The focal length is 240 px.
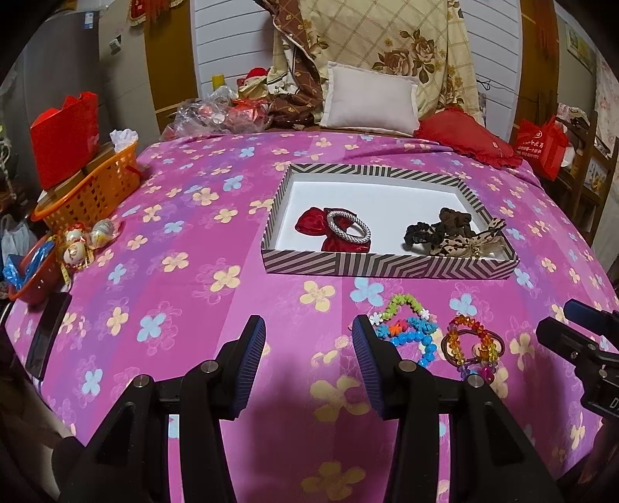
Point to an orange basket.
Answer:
[93, 190]

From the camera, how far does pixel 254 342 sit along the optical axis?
3.92 inches

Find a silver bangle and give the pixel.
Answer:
(348, 230)

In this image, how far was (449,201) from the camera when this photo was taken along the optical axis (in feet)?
1.204

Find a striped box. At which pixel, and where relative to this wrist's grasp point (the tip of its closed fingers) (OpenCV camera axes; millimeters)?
(387, 267), offset (80, -27, 107)

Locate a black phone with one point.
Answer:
[47,333]

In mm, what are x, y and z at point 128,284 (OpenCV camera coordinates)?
(-245, 33, 252)

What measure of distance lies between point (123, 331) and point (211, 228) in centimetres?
19.1

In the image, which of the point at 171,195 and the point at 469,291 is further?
the point at 171,195

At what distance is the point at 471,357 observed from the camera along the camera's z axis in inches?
7.00

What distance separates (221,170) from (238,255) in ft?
0.979

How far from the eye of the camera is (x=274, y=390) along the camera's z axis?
0.172m

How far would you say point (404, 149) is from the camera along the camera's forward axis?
52.5 centimetres

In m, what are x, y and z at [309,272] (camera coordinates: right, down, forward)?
(0.000, 0.013, 0.253)

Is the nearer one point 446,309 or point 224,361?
point 224,361

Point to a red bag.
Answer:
[542,149]

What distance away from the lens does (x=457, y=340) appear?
193 mm

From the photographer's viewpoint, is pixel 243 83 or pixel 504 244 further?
pixel 243 83

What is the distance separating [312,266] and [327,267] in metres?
0.016

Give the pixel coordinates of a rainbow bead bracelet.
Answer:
(470, 344)

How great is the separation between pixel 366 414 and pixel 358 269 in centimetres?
14.3

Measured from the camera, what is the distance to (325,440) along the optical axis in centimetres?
14.1

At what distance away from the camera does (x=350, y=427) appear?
148mm
